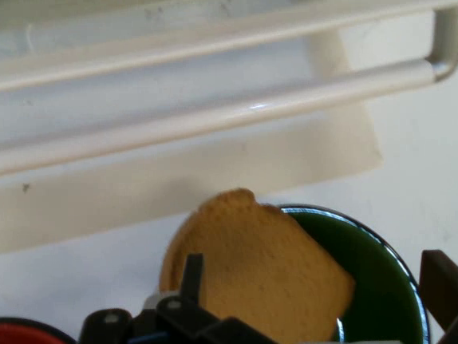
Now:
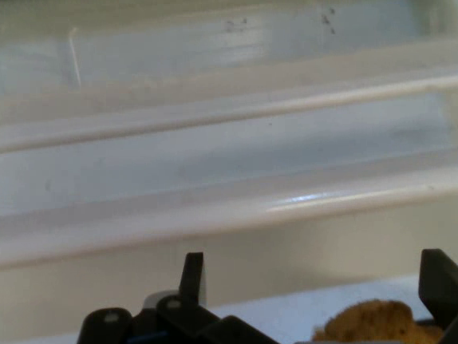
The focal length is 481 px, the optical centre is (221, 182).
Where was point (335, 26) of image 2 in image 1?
[232, 8]
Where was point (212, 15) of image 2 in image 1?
[134, 3]
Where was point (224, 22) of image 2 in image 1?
[144, 9]
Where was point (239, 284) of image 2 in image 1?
[158, 203]
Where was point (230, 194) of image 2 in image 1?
[128, 123]
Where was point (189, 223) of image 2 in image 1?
[100, 142]
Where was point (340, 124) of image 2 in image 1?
[234, 84]
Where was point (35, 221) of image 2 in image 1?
out of view
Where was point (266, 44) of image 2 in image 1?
[178, 24]
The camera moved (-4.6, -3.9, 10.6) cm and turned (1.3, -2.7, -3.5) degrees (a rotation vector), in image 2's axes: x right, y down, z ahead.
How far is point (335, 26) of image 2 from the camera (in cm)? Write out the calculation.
In image 1: (232, 8)
Lens distortion: small
With the camera's turn undone = (232, 8) rotated by (-1.3, 2.7, 3.5) degrees = (265, 21)
Disparity in x = 265 - 335 = -70 px
Pixels from centre = 265 - 221 = 44 px
Depth = (focal length · move right - pixels from centre · move ahead) / disparity = (481 · (-4.6) - 44 · 10.6) / (-70) = (-2212.6 - 466.4) / (-70) = -2679 / (-70) = 38.3 cm
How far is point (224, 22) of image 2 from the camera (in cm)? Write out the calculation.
In image 1: (144, 9)
Lens distortion: small
With the camera's turn undone = (144, 9) rotated by (-1.3, 2.7, 3.5) degrees = (178, 19)
Disparity in x = 178 - 224 = -46 px
Pixels from centre = 178 - 221 = -43 px
Depth = (focal length · move right - pixels from centre · move ahead) / disparity = (481 · (-4.6) - (-43) · 10.6) / (-46) = (-2212.6 - (-455.8)) / (-46) = -1756.8 / (-46) = 38.2 cm
